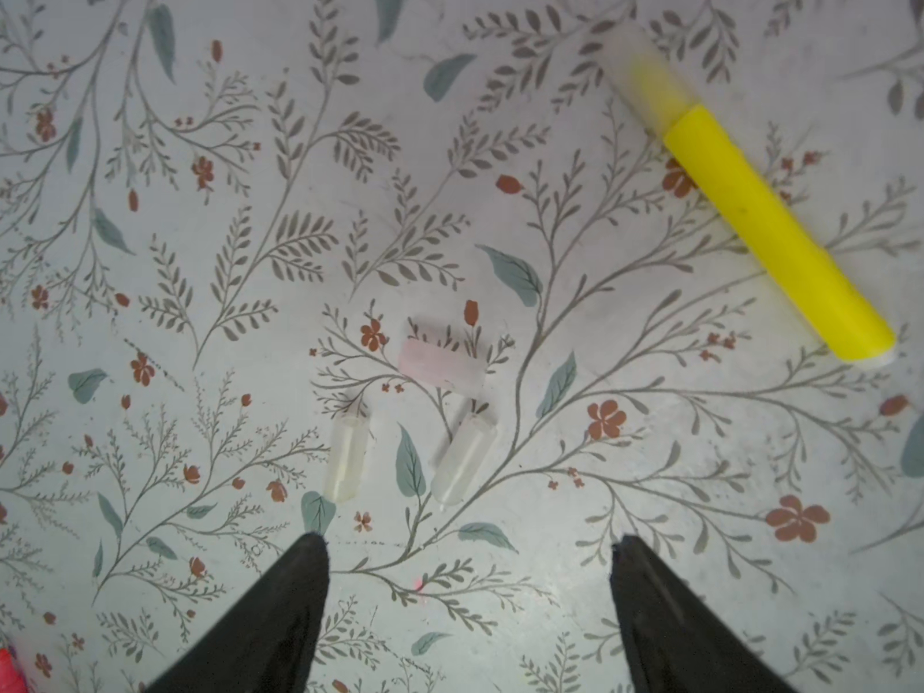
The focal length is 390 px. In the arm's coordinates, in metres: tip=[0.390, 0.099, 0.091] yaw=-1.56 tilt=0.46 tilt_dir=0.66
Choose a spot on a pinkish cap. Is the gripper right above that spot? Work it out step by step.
Pinkish cap: at (440, 367)
Where the gripper would land: (517, 442)
Gap right in the image: about -0.031 m
Gap up in the image: about 0.031 m
Image right, in the arm's axes = (cos(yaw), sin(yaw)) = (cos(-1.56), sin(-1.56)) = (0.011, -1.000)
Image up, in the arm's axes = (-sin(yaw), cos(yaw)) = (1.000, 0.011)
Move = gap right * image right + gap up * image up = -0.031 * (0.011, -1.000) + 0.031 * (1.000, 0.011) = (0.031, 0.031) m
New position = tip + move = (0.390, 0.099) + (0.031, 0.031) = (0.421, 0.130) m
Distance to move = sqrt(0.031^2 + 0.031^2) = 0.044 m
Lined up (within 0.02 m)? 0.044 >= 0.02, so no
